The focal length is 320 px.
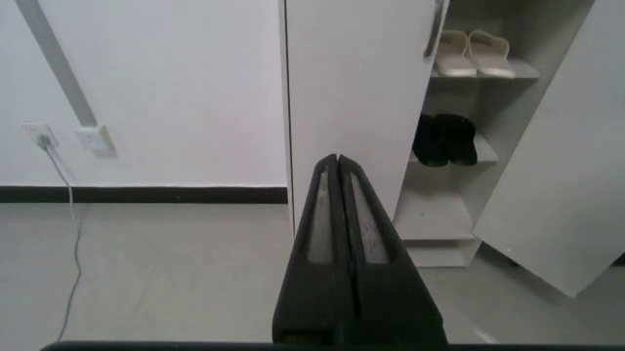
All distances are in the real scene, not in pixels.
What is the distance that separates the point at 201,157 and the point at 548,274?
85.6cm

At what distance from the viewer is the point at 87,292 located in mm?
769

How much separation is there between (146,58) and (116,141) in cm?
26.3

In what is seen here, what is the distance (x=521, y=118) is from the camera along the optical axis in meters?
0.591

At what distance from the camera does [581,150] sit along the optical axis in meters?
0.514

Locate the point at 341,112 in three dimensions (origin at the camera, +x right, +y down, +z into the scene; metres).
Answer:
(0.048, -0.108, 0.513)

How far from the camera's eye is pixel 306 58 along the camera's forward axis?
0.450 metres

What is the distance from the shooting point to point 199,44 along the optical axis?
683 mm

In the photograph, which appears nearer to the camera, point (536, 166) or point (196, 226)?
point (536, 166)

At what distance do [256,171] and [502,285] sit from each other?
2.332 ft

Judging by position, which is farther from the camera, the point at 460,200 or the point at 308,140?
the point at 460,200

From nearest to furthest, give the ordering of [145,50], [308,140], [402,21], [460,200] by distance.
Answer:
[402,21]
[308,140]
[145,50]
[460,200]

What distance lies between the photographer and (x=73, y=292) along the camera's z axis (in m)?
0.770

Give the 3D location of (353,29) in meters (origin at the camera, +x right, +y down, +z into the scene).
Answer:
(0.056, -0.203, 0.430)

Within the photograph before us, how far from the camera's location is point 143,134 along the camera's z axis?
0.824 metres

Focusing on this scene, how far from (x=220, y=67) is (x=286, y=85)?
0.313 m

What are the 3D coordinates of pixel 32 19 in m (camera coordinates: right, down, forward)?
(-0.555, -0.320, 0.635)

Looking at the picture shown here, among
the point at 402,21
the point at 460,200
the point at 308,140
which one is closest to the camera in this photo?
the point at 402,21

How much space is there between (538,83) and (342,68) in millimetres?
357

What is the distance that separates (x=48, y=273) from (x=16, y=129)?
377 mm

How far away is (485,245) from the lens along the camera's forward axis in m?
0.893

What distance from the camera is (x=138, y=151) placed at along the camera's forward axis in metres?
0.861

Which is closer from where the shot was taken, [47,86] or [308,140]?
[308,140]
